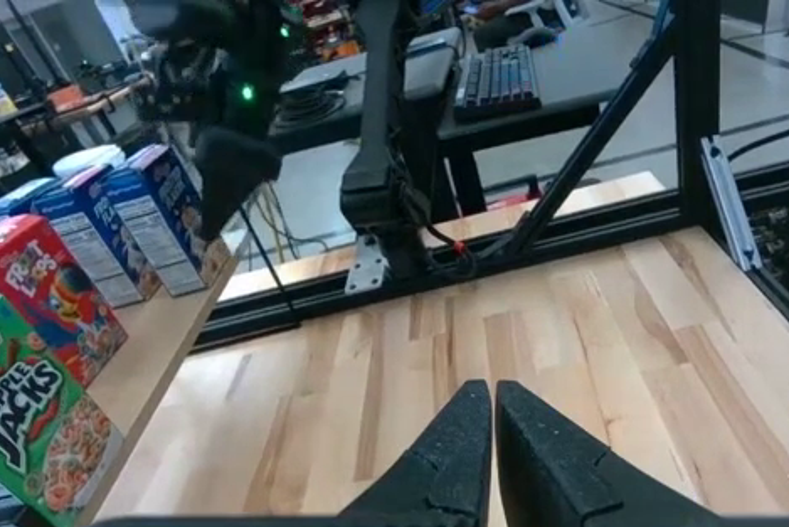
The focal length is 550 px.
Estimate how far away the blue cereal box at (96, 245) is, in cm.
50.2
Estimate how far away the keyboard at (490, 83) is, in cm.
107.9
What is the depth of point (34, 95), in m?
3.680
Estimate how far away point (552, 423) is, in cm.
8.4
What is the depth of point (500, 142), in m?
1.008
